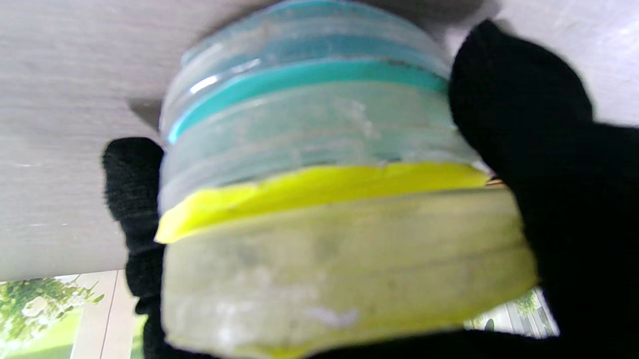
<question>Is the separation between the point at (11, 31) and the camera under 2 centimeters? Return JSON.</question>
<answer>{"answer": false}</answer>
<question>For this image, determine the depth of the point at (11, 95). I need it in centimetres. Roughly is fine. Return JSON.</question>
<answer>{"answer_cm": 7}</answer>
<question>I want to know how far the point at (103, 306) is from the camera. I need it in centimetres. Roughly is fine. Return JSON.</question>
<answer>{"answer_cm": 48}</answer>
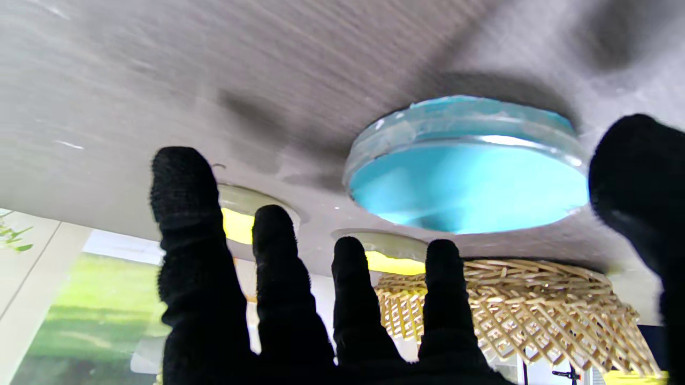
<question>Is the separation between the point at (145, 46) and the camera under 20 centimeters? Return JSON.</question>
<answer>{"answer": true}</answer>
<question>For this image, determine the depth of the point at (491, 61). I need it in centimetres. Roughly is fine. Return JSON.</question>
<answer>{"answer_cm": 7}</answer>
<question>I want to know how far the point at (46, 28) is from the camera. I need it in centimetres. Roughly is fine. Return JSON.</question>
<answer>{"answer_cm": 8}</answer>
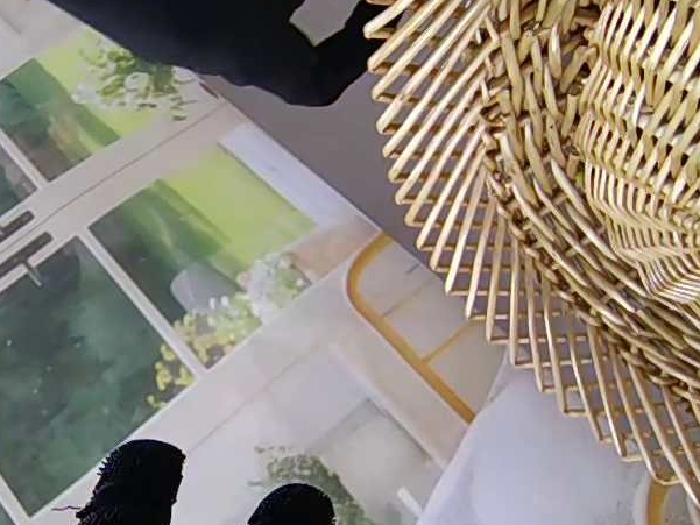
<question>Is the separation between the point at (391, 459) and the camera under 33 centimeters? Return JSON.</question>
<answer>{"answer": false}</answer>
<question>For this image, determine the depth of the point at (445, 118). I need it in centimetres. Roughly is fine. Return JSON.</question>
<answer>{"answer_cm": 28}</answer>
<question>I want to know how far the point at (140, 33) is from the camera. I need it in centimetres. Roughly is fine. Return JSON.</question>
<answer>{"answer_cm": 23}</answer>
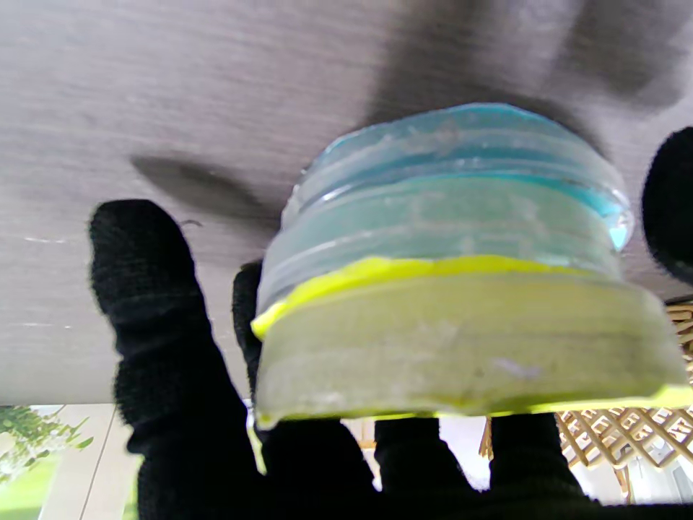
<question>Is the separation between the point at (527, 175) and the camera under 20 centimeters? Return JSON.</question>
<answer>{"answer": true}</answer>
<question>For this image, determine the depth of the point at (382, 22). I need it in centimetres. Roughly is fine. Return JSON.</question>
<answer>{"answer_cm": 6}</answer>
<question>I want to know how far the point at (675, 44) is from the camera. I need it in centimetres. Roughly is fine. Return JSON.</question>
<answer>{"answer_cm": 6}</answer>
